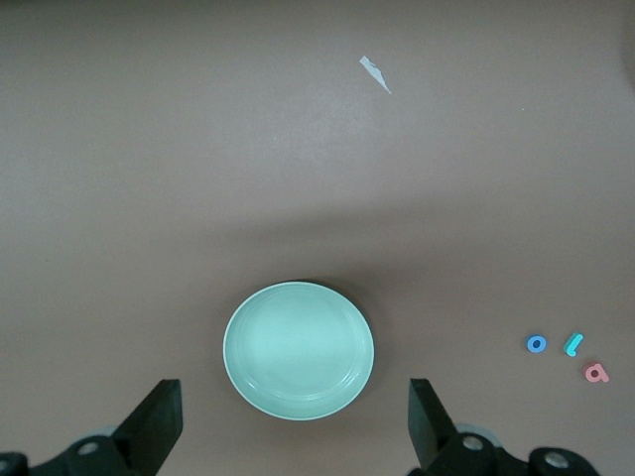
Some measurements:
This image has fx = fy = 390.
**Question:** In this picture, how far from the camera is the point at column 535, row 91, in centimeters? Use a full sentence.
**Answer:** In camera coordinates, the point at column 535, row 91 has a depth of 45.8 centimetres.

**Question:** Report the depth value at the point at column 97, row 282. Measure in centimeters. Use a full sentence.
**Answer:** The point at column 97, row 282 lies at roughly 52.1 centimetres from the camera.

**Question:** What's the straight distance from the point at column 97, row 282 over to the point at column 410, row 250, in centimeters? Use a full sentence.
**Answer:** In the real scene, the point at column 97, row 282 and the point at column 410, row 250 are separated by 42.4 centimetres, point to point.

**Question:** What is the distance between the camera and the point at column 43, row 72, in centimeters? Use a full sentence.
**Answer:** In this image, the depth of the point at column 43, row 72 is roughly 46.8 centimetres.

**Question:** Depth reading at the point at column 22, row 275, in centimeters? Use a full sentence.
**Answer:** The camera's distance to the point at column 22, row 275 comes out to 52.2 centimetres.

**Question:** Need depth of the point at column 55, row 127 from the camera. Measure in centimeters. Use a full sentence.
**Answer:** The point at column 55, row 127 lies at roughly 48.1 centimetres from the camera.

